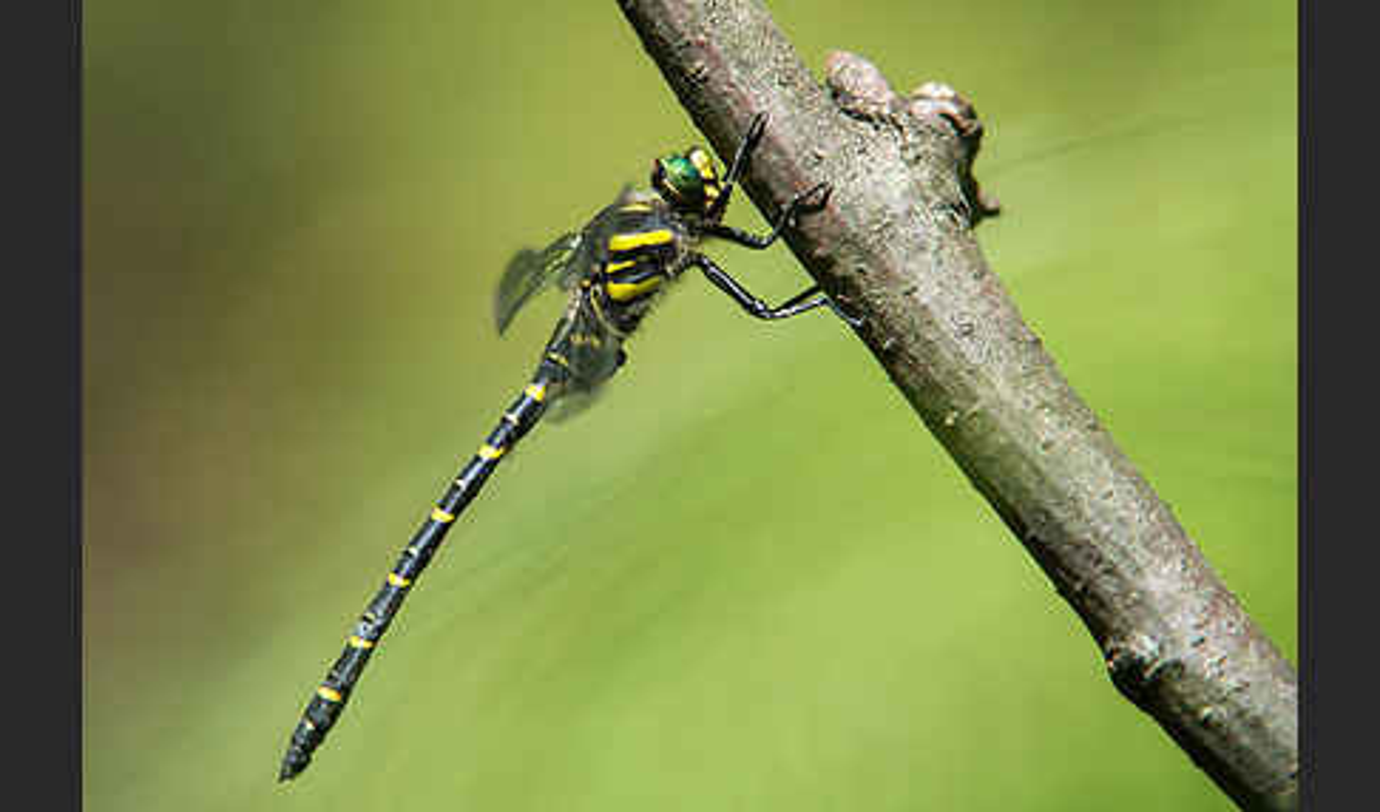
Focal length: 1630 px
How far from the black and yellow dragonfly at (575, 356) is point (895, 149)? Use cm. 6.1cm.
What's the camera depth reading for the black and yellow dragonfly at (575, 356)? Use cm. 16.3cm.
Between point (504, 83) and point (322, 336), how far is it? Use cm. 4.2cm.
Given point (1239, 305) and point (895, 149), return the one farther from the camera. Point (1239, 305).
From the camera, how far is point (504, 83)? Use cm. 21.9cm.
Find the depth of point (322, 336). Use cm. 22.4cm.
